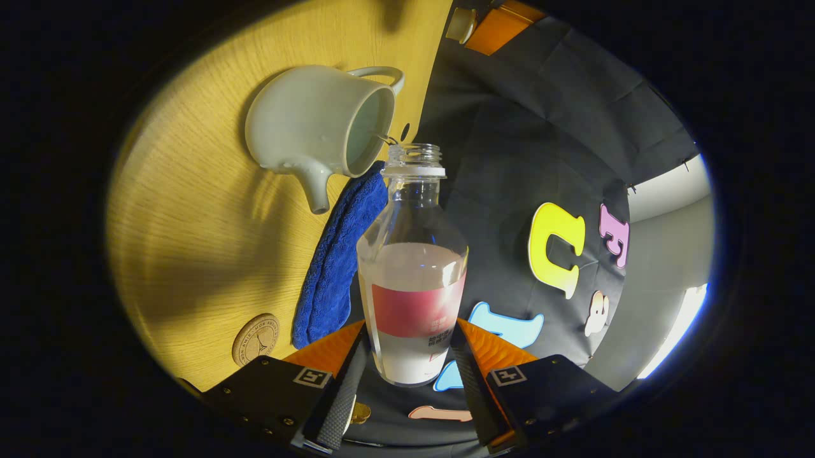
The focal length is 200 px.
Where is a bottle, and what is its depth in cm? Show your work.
Pixel: (411, 245)
Edge pixels: (358, 265), (466, 265)
Apparent size = 466 - 358 = 108 px
True size ≈ 5.0 cm
Distance from the camera = focal length · true size / apparent size = 200 · 5.0 / 108 = 9.3 cm
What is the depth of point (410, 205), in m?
0.093
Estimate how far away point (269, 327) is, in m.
0.124
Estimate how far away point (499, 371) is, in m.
0.060
